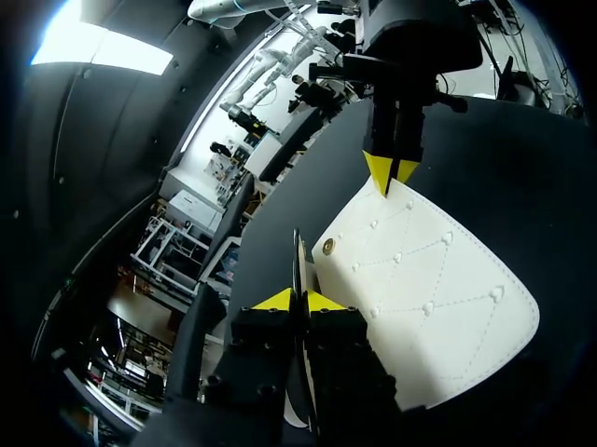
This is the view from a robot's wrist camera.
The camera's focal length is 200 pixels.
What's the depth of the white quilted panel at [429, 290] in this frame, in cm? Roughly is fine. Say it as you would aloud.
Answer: Nine centimetres
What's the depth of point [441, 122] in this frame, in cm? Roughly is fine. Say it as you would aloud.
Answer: Twenty centimetres
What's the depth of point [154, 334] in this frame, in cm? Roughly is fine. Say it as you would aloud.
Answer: Three hundred twenty-five centimetres
